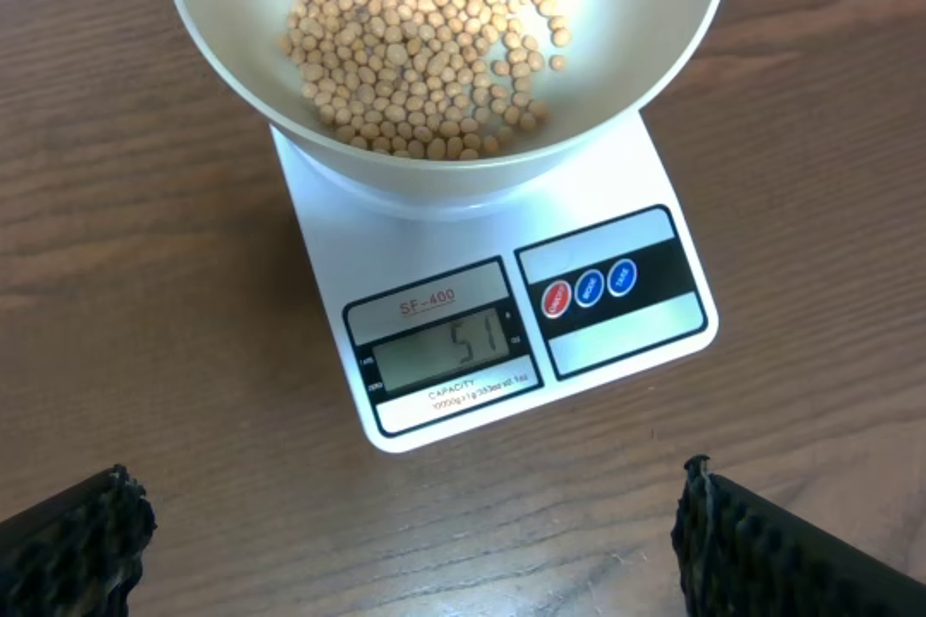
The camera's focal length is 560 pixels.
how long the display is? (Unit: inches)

2.0

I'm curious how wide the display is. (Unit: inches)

0.8

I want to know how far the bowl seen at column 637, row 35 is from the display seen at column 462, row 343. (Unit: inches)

5.0

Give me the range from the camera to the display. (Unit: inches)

8.7

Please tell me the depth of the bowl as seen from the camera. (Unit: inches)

7.4

